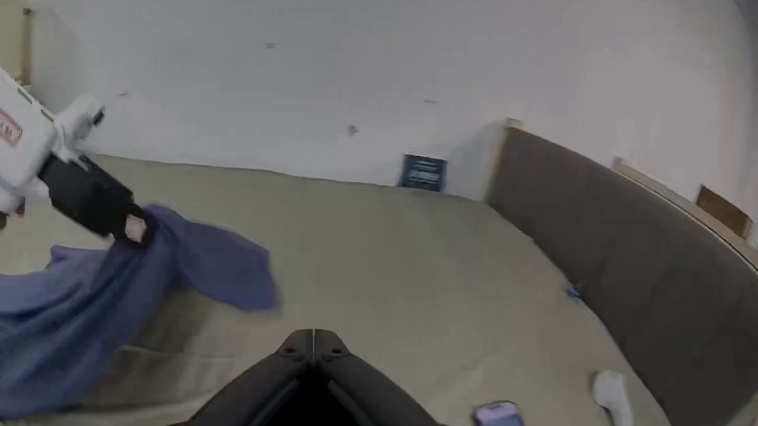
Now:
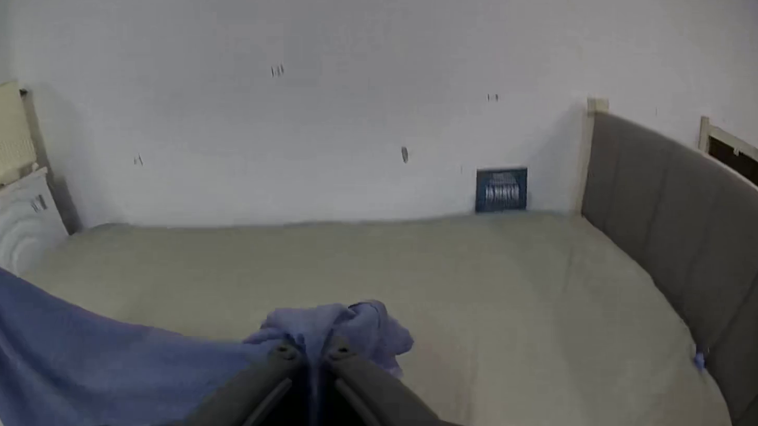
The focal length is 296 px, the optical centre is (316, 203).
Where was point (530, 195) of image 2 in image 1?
[446, 182]
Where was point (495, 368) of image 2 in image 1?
[401, 266]
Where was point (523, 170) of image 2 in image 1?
[444, 162]
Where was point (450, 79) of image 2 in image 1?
[398, 81]
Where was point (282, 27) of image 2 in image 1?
[281, 12]
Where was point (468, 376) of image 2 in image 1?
[382, 266]
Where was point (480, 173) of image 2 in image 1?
[407, 157]
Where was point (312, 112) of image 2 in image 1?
[287, 82]
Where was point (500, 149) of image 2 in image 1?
[427, 142]
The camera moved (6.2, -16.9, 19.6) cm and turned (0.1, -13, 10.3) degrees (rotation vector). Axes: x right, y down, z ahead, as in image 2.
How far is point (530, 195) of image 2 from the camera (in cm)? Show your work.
In image 1: (446, 182)
Lens distortion: too large to triangulate
Estimated depth ≈ 80.0 cm
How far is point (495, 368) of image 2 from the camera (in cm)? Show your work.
In image 1: (401, 266)
Lens distortion: too large to triangulate
Estimated depth ≈ 36.1 cm
